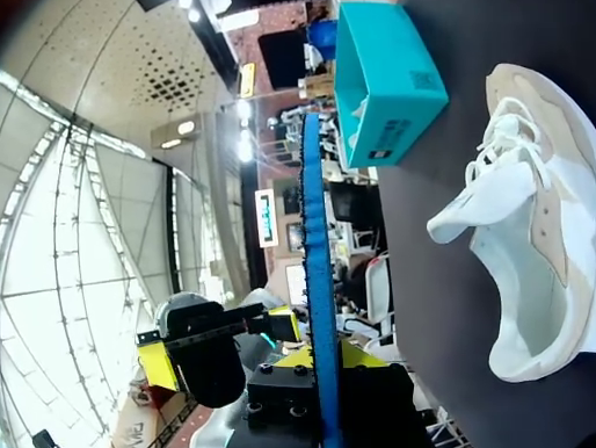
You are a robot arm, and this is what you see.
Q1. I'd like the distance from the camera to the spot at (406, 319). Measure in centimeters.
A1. 69.2 centimeters

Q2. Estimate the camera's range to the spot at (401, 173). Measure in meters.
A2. 0.616 meters

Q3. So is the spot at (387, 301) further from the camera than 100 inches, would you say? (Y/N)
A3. N

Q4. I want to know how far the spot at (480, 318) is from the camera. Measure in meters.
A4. 0.288 meters

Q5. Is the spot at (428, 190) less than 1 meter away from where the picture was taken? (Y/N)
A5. Y

